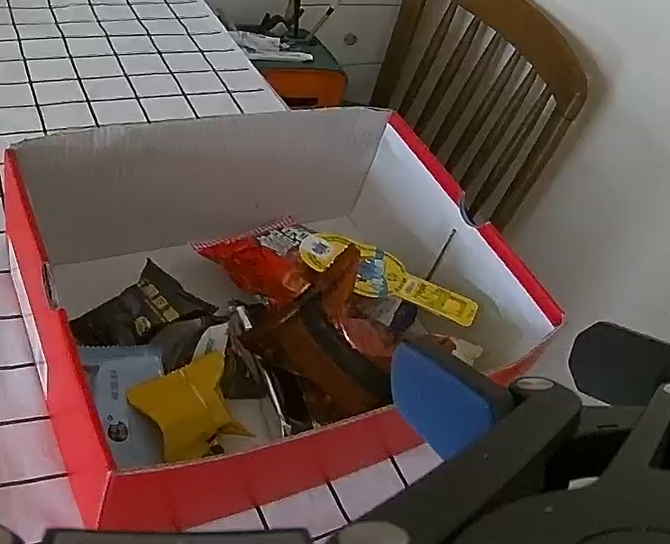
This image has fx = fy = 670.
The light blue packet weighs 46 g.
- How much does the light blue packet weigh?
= 46 g
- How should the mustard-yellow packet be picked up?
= Pinch it gently so that the wrapper doesn't tear and the contents aren't crushed.
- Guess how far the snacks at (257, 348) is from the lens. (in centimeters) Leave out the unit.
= 40.2
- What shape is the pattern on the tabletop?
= Squares in a grid
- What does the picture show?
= An open box holding assorted wrapped packets sits on a table with a grid pattern, with a wooden chair behind it and dark gripper parts in front.
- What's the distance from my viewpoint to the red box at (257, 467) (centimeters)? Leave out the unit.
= 29.5
